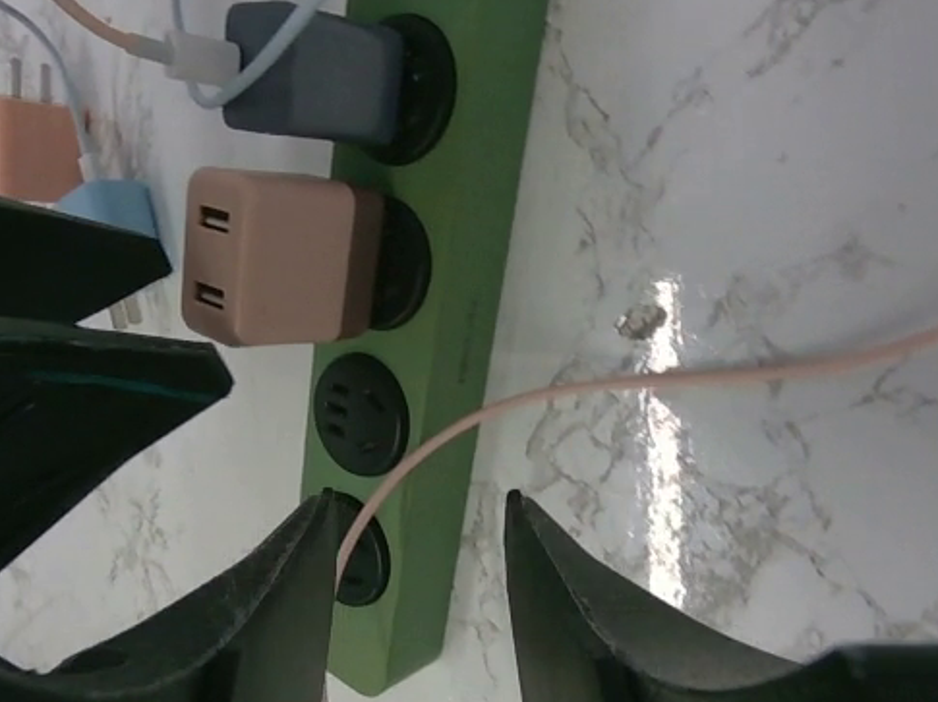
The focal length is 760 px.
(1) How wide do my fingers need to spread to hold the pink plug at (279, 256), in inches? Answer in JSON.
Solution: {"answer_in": 2}
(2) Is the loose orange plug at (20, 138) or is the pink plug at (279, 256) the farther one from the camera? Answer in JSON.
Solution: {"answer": "loose orange plug"}
